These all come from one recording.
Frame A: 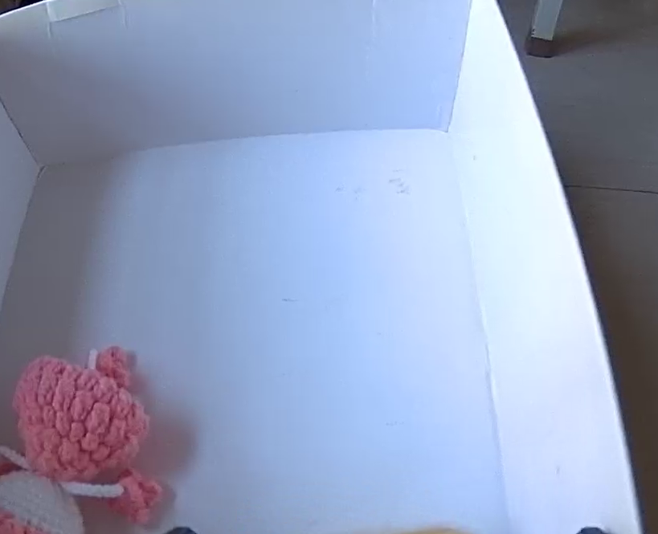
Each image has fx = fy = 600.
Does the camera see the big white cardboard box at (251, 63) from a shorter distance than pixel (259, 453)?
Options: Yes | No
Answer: No
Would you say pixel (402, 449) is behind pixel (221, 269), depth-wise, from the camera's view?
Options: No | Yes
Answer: No
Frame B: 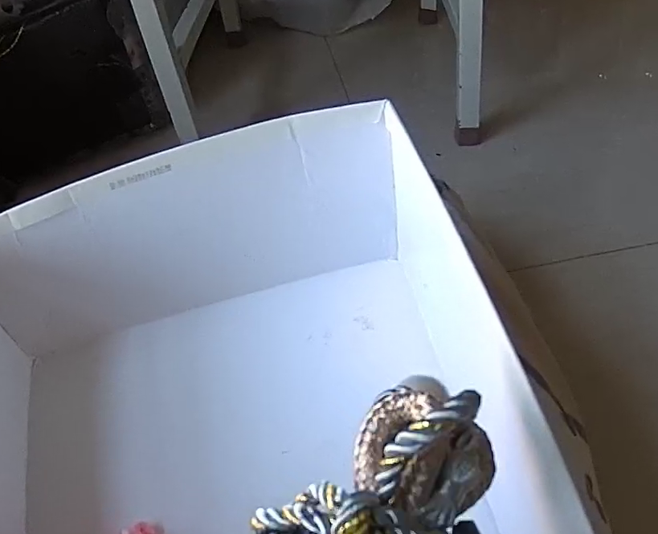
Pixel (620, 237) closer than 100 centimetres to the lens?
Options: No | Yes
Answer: Yes
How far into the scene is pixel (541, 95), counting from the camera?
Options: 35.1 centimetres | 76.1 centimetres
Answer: 76.1 centimetres
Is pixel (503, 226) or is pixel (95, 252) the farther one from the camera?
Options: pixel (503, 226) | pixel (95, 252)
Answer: pixel (503, 226)
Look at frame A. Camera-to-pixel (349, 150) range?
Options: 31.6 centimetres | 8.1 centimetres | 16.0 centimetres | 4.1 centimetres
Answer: 31.6 centimetres
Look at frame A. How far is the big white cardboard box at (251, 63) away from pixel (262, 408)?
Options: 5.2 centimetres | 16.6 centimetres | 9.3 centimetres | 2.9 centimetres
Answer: 16.6 centimetres
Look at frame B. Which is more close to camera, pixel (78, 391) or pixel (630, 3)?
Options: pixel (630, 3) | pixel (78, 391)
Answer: pixel (78, 391)
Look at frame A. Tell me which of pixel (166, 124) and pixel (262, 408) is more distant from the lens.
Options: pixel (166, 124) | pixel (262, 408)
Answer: pixel (166, 124)
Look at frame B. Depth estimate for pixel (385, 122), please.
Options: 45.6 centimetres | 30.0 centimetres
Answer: 30.0 centimetres
